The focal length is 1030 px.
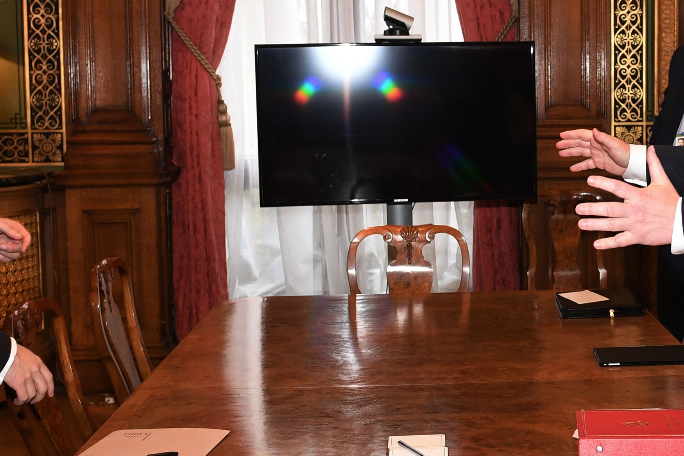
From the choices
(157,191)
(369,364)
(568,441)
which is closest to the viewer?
(568,441)

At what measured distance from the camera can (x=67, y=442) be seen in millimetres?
2165

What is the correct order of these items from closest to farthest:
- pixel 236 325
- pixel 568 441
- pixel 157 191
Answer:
pixel 568 441, pixel 236 325, pixel 157 191

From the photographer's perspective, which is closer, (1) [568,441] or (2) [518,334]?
(1) [568,441]

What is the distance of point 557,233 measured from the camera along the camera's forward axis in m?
3.76

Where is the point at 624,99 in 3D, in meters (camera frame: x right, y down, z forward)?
(1.39, -0.63, 5.03)

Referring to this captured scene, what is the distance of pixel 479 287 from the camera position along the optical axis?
16.5 feet

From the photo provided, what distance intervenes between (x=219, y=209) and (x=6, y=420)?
1348 mm

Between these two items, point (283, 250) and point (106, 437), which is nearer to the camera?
point (106, 437)

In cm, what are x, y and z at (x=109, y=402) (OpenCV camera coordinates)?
(-105, 79, 477)

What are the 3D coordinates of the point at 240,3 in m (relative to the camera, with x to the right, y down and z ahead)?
(-0.50, -1.11, 5.05)

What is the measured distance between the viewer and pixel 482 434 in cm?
189

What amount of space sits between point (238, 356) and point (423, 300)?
79cm

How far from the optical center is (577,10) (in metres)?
4.90

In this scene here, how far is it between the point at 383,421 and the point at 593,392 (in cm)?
46

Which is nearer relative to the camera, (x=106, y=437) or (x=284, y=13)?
(x=106, y=437)

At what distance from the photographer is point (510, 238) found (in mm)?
5085

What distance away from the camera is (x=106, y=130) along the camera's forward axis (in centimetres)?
488

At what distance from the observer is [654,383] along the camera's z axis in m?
2.19

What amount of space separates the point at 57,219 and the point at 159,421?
3.06m

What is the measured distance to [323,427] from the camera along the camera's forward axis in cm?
198

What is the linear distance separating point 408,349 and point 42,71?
3.03 meters

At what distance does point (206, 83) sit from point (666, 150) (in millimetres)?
2621
